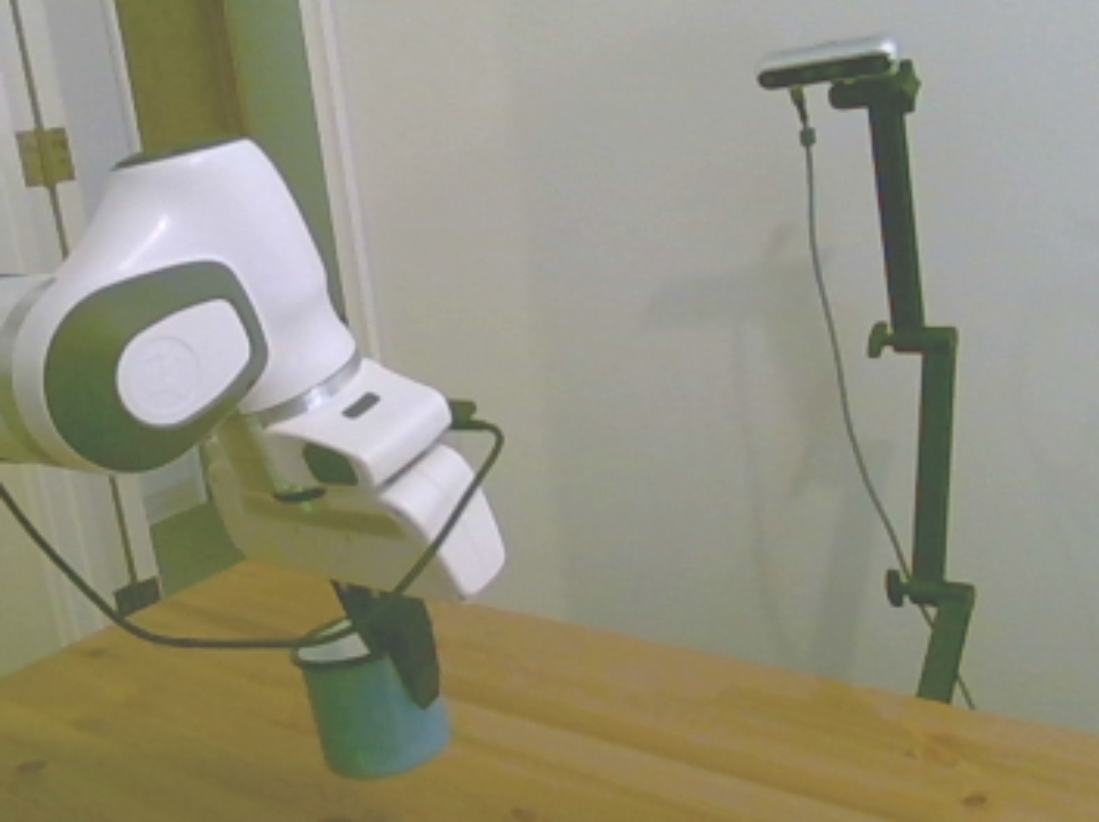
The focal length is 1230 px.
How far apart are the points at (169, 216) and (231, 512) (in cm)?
22.5
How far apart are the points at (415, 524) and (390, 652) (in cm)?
14.1
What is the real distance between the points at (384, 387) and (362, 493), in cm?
5.8
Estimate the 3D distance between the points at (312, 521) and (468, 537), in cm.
10.5
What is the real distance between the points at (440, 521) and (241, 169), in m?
0.20
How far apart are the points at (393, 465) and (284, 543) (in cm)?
14.4
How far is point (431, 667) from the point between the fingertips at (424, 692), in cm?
2.2
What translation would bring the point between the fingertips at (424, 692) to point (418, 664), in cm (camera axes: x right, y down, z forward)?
-0.3, -2.1, -2.2
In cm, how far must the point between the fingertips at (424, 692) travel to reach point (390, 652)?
4.2
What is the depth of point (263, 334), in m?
0.58
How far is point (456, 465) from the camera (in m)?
0.62
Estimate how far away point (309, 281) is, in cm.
60.7
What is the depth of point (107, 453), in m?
0.54
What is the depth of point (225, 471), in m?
0.71
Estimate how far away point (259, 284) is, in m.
0.59
